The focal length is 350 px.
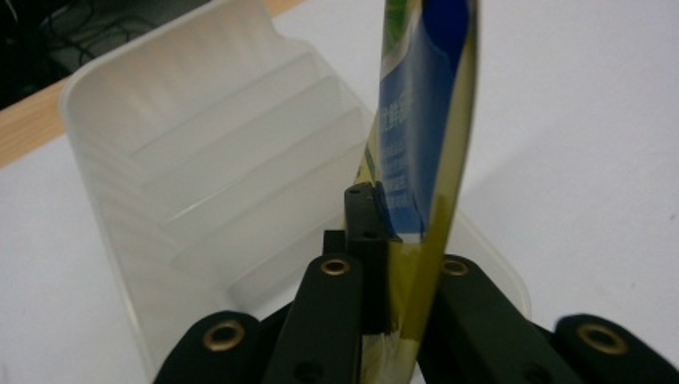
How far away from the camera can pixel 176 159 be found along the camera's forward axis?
195 mm

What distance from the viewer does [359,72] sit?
0.938 feet

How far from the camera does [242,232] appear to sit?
20.2 centimetres

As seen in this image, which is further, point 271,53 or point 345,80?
point 345,80

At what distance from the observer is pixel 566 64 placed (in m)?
0.267

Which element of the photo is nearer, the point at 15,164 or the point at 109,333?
the point at 109,333

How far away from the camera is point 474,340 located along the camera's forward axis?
0.181 ft

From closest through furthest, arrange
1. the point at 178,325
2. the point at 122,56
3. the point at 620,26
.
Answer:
the point at 178,325, the point at 122,56, the point at 620,26

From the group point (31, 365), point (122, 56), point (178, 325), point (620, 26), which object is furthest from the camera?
point (620, 26)

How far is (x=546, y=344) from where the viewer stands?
2.12 inches

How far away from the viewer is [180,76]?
0.215 meters

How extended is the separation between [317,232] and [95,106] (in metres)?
0.147

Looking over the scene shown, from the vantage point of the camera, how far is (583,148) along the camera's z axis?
0.237m

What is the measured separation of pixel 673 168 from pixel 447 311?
257mm

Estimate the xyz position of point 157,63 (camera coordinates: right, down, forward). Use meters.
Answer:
(-0.108, -0.076, 0.204)

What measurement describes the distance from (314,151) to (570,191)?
0.169m

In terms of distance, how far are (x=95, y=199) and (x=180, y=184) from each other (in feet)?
0.144

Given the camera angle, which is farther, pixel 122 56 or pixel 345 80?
pixel 345 80

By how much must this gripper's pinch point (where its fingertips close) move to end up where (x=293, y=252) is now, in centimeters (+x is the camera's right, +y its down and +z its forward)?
(-3.9, 3.1, 11.1)

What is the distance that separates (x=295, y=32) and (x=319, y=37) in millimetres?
24

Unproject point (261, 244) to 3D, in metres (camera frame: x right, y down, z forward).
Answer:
(-0.048, 0.032, 0.215)

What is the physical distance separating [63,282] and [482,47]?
36.0 cm

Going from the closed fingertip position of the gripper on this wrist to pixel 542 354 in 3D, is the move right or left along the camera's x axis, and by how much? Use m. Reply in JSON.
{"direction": "right", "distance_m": 0.021}

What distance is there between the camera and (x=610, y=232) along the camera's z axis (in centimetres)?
21.2

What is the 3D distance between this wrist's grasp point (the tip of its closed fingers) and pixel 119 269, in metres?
0.103

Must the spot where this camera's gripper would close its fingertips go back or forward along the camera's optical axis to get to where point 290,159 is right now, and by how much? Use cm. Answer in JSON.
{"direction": "forward", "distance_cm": 8.1}

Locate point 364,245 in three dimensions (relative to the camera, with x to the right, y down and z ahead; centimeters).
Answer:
(0.6, 1.2, 8.1)
